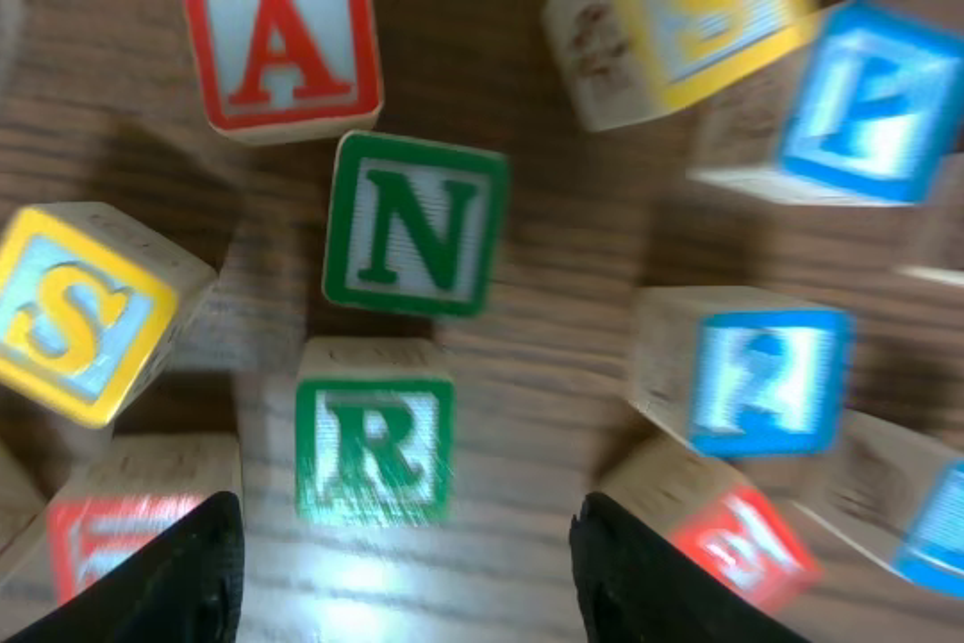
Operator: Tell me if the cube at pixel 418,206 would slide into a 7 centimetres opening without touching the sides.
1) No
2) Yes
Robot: 2
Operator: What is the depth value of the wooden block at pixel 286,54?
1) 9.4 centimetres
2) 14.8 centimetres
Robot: 1
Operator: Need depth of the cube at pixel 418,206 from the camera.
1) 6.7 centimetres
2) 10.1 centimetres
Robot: 2
